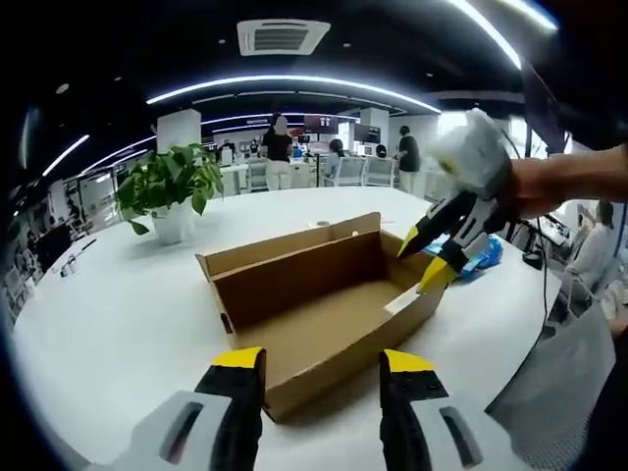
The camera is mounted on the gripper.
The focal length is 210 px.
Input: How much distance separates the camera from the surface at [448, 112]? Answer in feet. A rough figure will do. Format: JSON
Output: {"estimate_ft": 11}
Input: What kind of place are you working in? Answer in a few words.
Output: An open-plan office
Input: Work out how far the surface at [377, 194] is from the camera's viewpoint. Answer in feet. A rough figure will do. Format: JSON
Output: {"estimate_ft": 3}
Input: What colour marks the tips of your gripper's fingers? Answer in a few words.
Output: Bright yellow
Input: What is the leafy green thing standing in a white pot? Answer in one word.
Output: Plant
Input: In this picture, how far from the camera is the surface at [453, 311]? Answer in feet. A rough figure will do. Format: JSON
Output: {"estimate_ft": 1}
